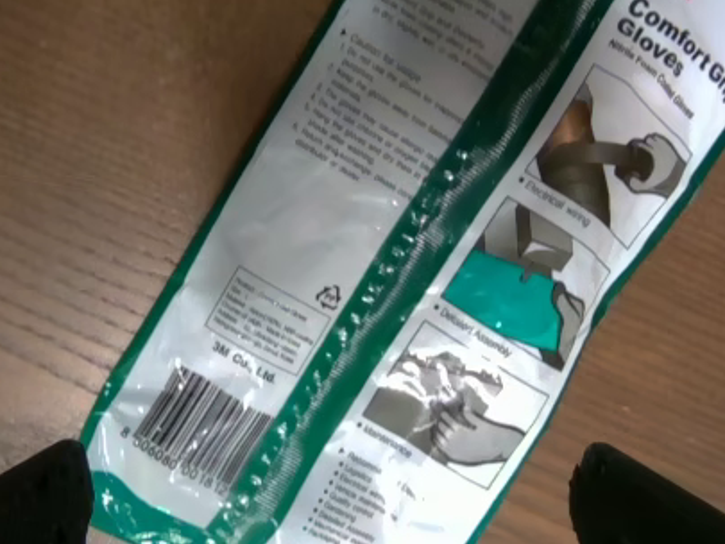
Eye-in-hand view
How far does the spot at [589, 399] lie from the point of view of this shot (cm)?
Close to 22.4 cm.
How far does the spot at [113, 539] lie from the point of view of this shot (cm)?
Close to 20.4 cm.
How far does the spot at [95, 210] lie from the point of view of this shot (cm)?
Close to 18.5 cm.
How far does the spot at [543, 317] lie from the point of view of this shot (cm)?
Close to 19.2 cm.
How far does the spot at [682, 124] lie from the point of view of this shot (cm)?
Close to 19.1 cm.
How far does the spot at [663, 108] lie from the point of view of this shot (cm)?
Close to 18.8 cm.
